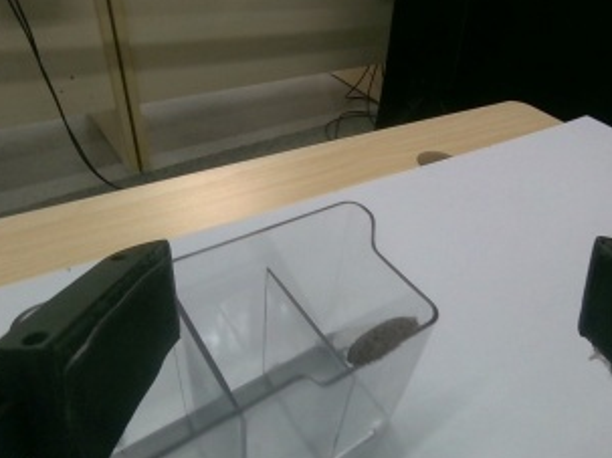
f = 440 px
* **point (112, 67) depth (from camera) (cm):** 124.8
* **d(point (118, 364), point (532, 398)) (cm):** 23.5
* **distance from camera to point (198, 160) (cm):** 163.5
